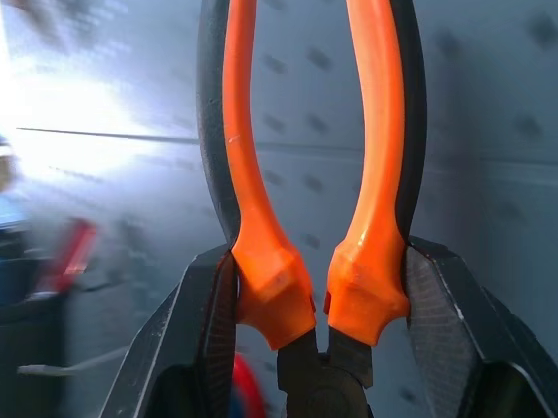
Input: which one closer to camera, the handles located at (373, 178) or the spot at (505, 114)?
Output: The handles located at (373, 178)
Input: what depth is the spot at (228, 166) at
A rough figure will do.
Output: 86 mm
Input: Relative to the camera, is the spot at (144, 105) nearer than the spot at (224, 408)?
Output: Nope
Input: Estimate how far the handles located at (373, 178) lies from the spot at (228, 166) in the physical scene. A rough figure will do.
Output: 32 mm
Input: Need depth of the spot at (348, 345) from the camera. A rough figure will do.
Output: 86 mm
